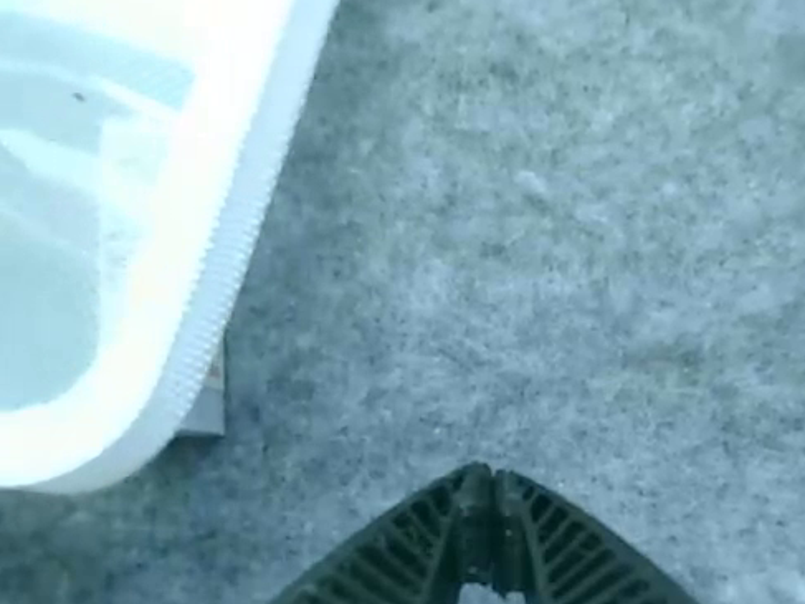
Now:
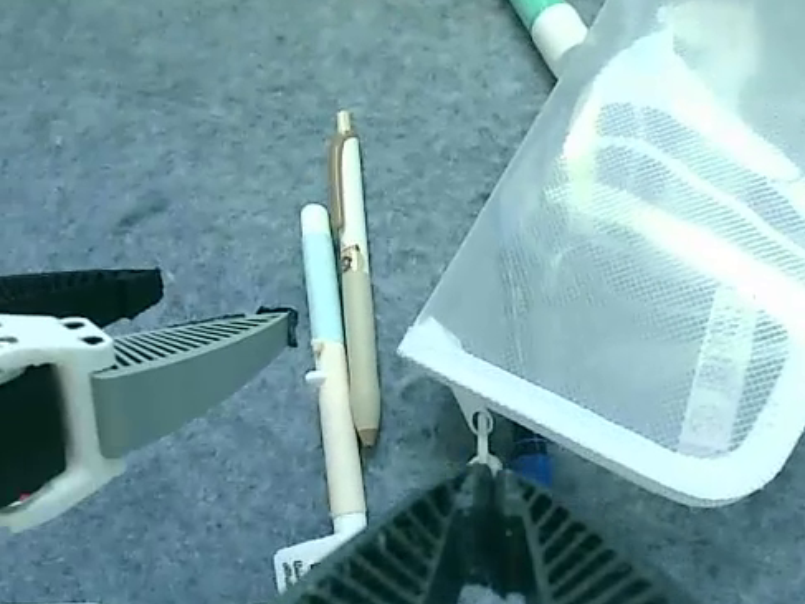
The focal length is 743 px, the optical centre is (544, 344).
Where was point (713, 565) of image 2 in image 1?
[230, 566]
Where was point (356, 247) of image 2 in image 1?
out of view
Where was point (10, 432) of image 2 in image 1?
out of view
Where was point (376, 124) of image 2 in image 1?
out of view
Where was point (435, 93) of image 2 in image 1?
out of view
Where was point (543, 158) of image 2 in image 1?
out of view
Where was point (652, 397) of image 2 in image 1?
[78, 332]
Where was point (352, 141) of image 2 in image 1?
out of view
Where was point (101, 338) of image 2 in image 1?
out of view
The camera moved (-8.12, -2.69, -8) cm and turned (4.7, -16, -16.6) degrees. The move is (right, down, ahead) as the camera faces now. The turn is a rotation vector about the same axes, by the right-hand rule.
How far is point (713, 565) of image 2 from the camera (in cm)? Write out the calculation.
Match in image 1: (230, 566)
Lens distortion: small
With the camera's turn undone = (230, 566) rotated by (-4.7, 16, 16.6) degrees = (393, 547)
Parallax in x = 393 - 713 = -320 px
Pixels from centre = 393 - 544 = -151 px
Depth = (focal length * move right - pixels from centre * move ahead) / parallax = (743 * (-8.12) - (-151) * (-8)) / (-320) = (-6033.16 - 1208) / (-320) = -7241.16 / (-320) = 22.6 cm
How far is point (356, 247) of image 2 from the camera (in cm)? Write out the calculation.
Match in image 1: out of view, so can't triangulate
Depth: about 28.9 cm
